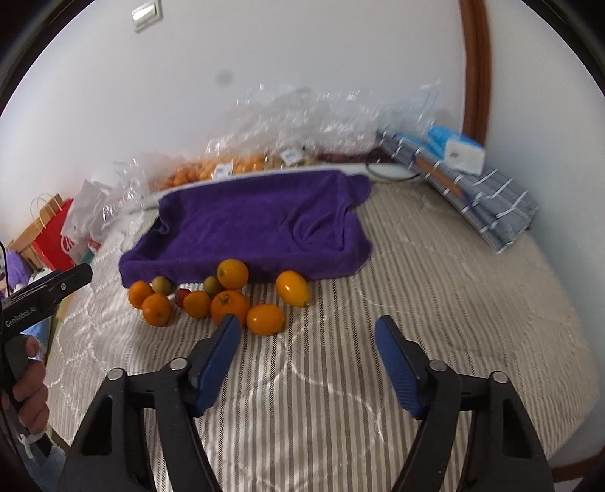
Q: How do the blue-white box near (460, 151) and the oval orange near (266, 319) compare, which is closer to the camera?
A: The oval orange.
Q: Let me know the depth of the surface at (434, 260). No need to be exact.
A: 27 cm.
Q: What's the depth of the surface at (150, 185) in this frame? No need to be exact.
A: 41 cm.
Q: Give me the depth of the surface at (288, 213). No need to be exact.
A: 35 cm.
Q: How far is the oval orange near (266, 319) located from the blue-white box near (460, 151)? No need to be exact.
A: 43 cm.
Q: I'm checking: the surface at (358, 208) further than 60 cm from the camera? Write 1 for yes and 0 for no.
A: 0
